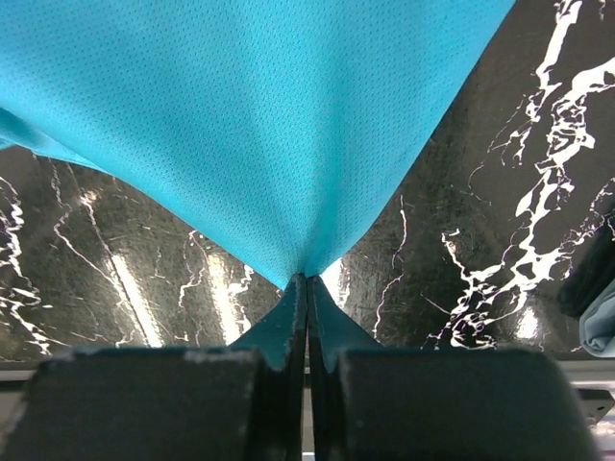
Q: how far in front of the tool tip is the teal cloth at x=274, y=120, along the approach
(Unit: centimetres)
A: around 4.7 centimetres
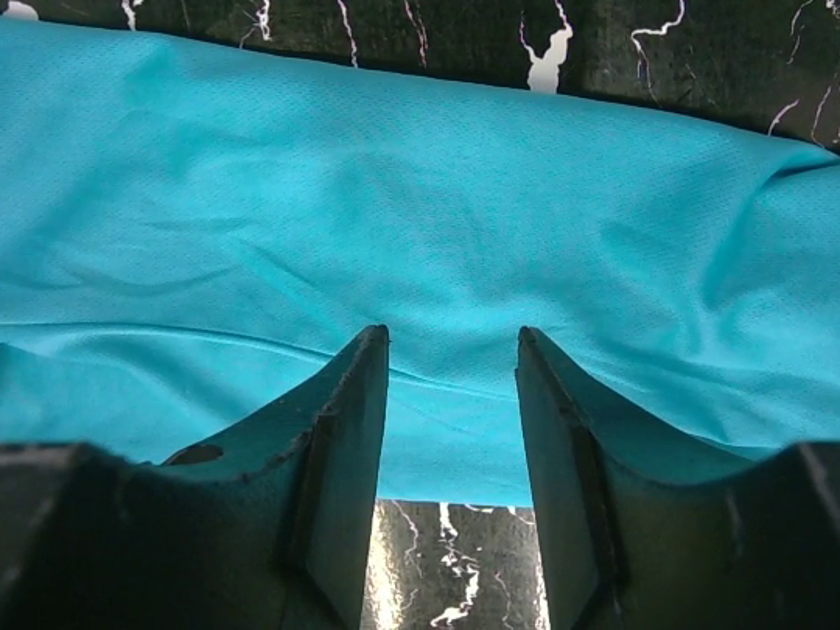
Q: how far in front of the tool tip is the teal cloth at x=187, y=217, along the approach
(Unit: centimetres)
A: around 8.4 centimetres
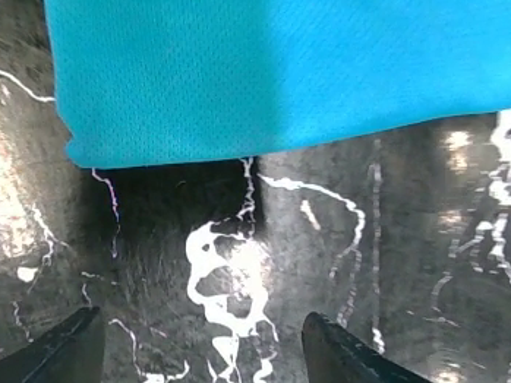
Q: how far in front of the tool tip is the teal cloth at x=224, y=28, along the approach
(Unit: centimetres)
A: around 5.0 centimetres
